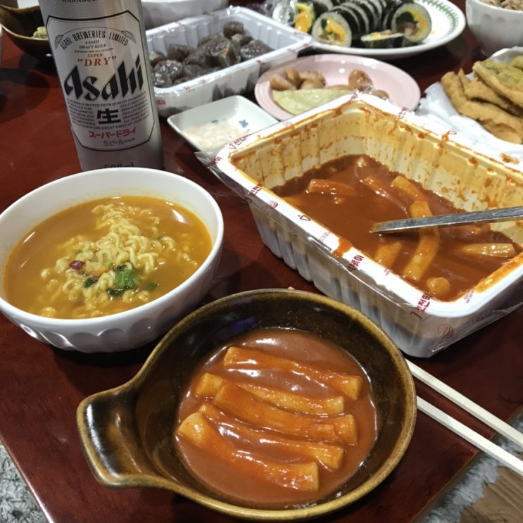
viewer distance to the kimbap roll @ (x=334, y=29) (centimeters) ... 80.0
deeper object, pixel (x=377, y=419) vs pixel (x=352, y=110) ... pixel (x=352, y=110)
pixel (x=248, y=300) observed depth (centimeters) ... 46.6
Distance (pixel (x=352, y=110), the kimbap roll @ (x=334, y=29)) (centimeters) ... 25.0
